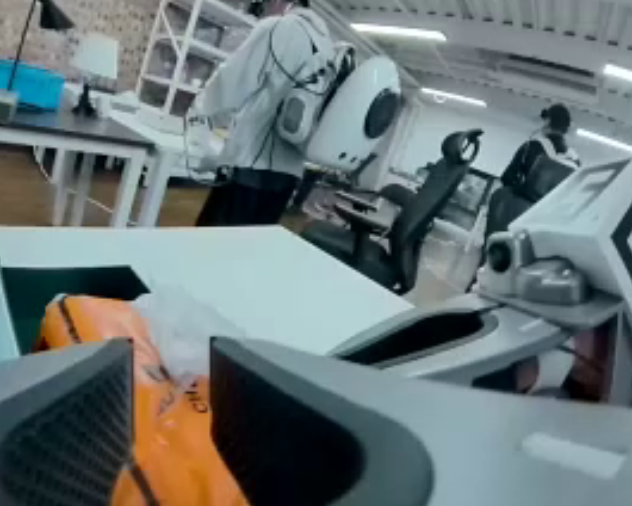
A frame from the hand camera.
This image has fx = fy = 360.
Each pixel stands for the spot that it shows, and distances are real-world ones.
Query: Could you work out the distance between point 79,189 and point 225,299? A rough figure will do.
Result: 1638 mm
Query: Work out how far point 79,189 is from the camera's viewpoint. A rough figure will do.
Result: 1615 mm
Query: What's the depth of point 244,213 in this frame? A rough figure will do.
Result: 1168 mm
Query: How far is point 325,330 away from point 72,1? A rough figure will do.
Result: 3275 mm
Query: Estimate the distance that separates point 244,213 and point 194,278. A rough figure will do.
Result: 710 mm
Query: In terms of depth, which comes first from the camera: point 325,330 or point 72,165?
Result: point 325,330
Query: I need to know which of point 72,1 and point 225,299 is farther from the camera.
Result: point 72,1
